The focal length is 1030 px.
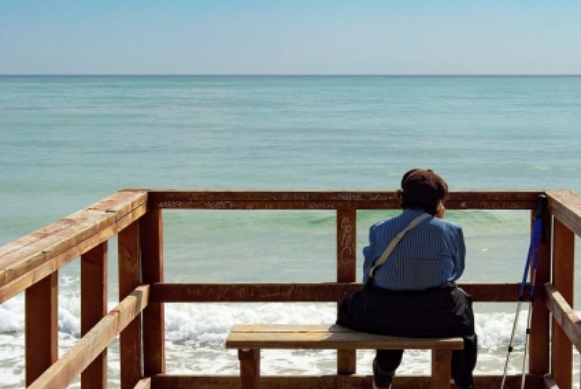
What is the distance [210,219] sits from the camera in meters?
18.6

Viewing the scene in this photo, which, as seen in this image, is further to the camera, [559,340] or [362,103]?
[362,103]

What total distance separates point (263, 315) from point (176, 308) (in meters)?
1.01

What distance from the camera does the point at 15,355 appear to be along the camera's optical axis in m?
9.58

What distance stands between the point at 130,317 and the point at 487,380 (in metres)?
1.86

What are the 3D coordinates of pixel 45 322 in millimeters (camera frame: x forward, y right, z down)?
(3524, -833, 437)

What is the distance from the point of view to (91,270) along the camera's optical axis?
13.9 feet

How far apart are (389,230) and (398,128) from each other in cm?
4322

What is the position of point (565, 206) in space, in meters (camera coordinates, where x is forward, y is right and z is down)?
(4.66, 1.25, 0.05)

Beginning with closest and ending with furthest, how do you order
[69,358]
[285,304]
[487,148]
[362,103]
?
[69,358] → [285,304] → [487,148] → [362,103]

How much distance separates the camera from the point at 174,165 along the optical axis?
3258 centimetres

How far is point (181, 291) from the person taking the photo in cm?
515

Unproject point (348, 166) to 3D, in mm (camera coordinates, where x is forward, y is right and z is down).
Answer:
(32312, 1835, -882)

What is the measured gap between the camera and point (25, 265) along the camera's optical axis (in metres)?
3.22

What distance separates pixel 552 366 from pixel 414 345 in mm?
1063

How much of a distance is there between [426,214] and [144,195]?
56.1 inches

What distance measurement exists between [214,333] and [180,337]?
0.35 m

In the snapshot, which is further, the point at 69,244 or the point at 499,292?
the point at 499,292

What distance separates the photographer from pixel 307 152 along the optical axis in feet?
119

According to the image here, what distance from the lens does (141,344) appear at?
526cm

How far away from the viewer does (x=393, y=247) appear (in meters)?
4.56

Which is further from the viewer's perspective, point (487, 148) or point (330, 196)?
point (487, 148)

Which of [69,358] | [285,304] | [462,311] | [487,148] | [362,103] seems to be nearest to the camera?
[69,358]
